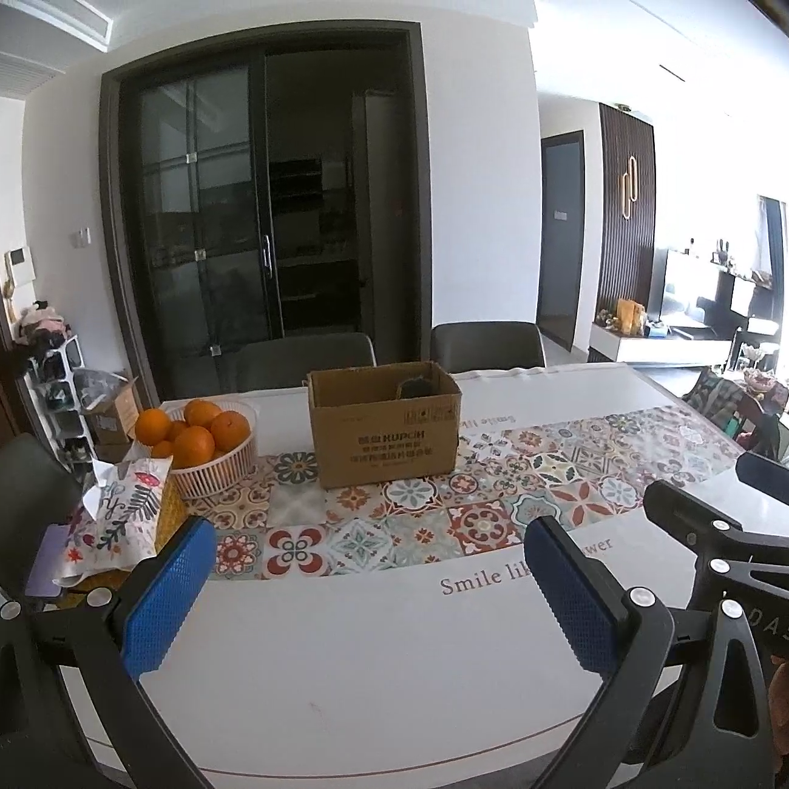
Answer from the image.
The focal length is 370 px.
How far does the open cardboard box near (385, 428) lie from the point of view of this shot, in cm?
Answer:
56.6
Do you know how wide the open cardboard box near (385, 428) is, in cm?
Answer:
23.0
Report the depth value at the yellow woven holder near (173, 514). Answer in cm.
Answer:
50.0
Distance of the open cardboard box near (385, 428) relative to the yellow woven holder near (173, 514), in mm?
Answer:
356
